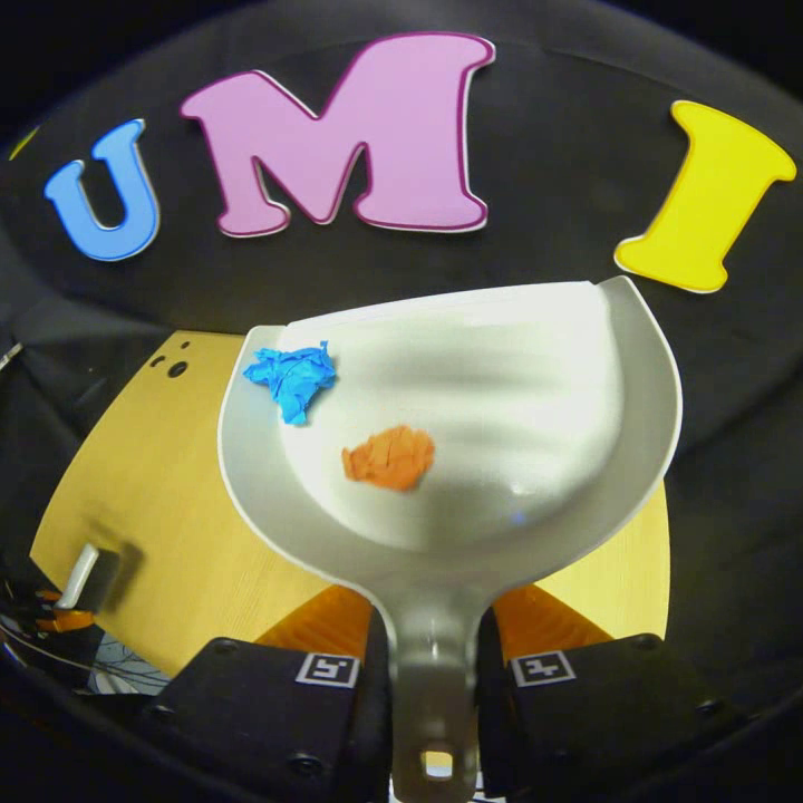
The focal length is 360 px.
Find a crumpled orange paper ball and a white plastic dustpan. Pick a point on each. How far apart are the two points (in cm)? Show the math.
Crumpled orange paper ball: at (390, 456), depth ≈ 17.2 cm
White plastic dustpan: at (495, 403), depth ≈ 17.3 cm
Difference across the image ≈ 5.9 cm
Depth difference = 17.3 − 17.2 = 0.1 cm
Straight-line distance = √(difference across the image² + depth difference²) = √(5.9² + 0.1²) = 5.9 cm
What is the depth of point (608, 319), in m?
0.169
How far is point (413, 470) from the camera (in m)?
0.167
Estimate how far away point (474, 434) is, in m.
0.169
